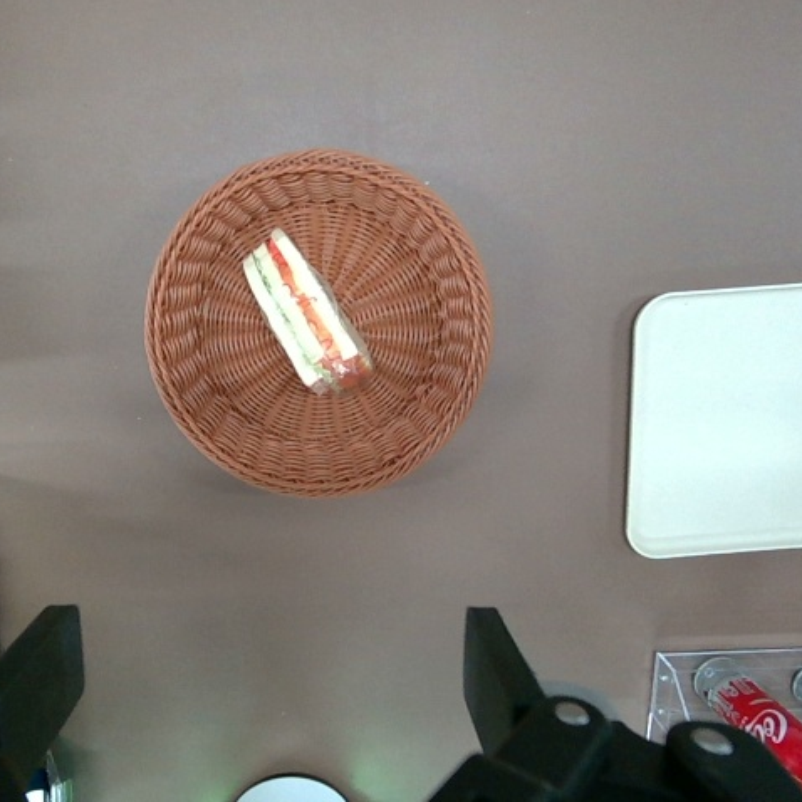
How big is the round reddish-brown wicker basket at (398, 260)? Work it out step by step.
Actual span ~ 29.1 cm
Edges: (318, 150), (318, 495)
Span in pixels = 495 - 150 = 345 px
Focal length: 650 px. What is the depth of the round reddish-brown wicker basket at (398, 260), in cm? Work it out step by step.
Depth = focal length * actual span / span in pixels = 650 * 29.1 / 345 = 54.8 cm
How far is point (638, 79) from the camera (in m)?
0.557
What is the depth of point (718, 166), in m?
0.574
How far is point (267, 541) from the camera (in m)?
0.656
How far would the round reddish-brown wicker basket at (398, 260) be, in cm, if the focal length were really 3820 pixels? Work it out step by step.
Depth = focal length * actual span / span in pixels = 3820 * 29.1 / 345 = 322.2 cm
